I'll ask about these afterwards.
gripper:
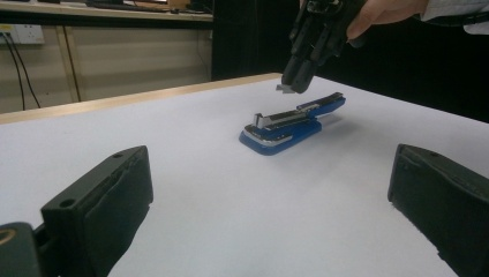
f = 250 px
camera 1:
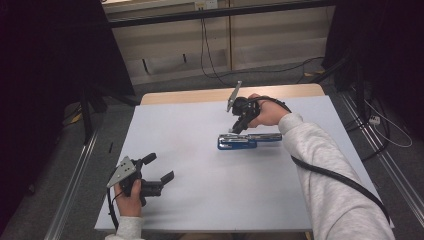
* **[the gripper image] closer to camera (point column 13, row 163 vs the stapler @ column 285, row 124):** Point column 13, row 163.
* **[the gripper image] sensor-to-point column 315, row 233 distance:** 8.0 in.
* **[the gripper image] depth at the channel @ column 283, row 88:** 12.6 in.
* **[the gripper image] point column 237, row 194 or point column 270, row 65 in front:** Point column 237, row 194.
